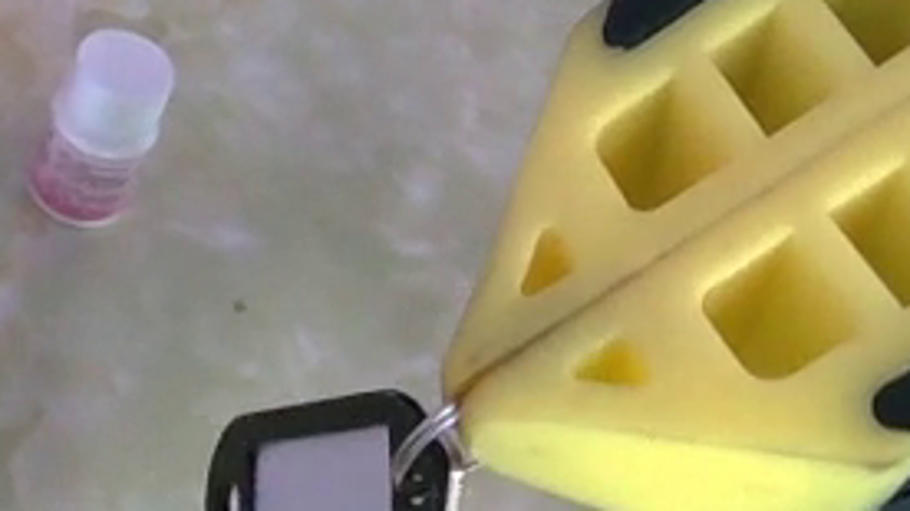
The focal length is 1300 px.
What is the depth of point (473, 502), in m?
0.361
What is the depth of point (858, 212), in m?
0.110
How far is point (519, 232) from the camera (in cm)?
11.8
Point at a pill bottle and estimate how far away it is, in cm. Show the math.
Location: (110, 103)
Edge pixels: (54, 107), (147, 150)
Span in the image = sqrt((147 - 54)^2 + (150 - 107)^2) = 102 px
Actual span ≈ 2.6 cm
Distance from the camera = focal length * actual span / span in the image = 1300 * 2.6 / 102 = 33.1 cm
